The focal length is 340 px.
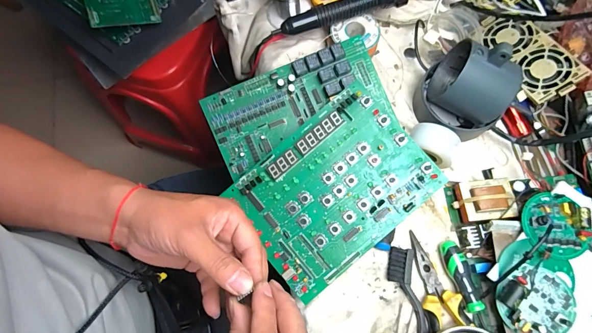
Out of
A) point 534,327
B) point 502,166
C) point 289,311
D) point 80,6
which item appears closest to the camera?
point 289,311

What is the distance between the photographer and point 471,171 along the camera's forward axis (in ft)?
1.422

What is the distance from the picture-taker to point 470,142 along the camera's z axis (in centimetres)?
45.5

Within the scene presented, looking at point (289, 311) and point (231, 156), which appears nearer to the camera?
point (289, 311)

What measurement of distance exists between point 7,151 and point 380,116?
1.232ft

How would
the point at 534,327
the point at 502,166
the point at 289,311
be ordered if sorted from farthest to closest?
the point at 502,166, the point at 534,327, the point at 289,311

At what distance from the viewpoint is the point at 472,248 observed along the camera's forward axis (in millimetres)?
392

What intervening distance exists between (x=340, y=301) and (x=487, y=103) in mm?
287

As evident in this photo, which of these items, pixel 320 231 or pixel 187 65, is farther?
pixel 187 65

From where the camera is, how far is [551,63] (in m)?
0.422

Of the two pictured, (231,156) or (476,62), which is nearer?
(476,62)

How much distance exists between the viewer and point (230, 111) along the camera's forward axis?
0.437 m

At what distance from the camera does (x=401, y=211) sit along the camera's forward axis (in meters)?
0.390

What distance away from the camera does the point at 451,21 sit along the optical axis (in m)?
0.490

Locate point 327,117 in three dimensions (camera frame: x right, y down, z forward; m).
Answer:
(0.037, -0.058, 0.398)

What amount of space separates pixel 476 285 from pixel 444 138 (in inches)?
6.87

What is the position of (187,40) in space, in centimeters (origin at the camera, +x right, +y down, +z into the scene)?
(-23.4, -27.1, 73.2)

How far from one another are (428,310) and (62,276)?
14.76 inches

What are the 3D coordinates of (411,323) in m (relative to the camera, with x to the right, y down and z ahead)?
(0.128, 0.175, 0.379)

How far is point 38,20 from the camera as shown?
1.265 metres

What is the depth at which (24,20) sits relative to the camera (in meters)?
1.247

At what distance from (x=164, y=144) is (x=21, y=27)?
773 millimetres

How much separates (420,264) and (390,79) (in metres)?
0.253
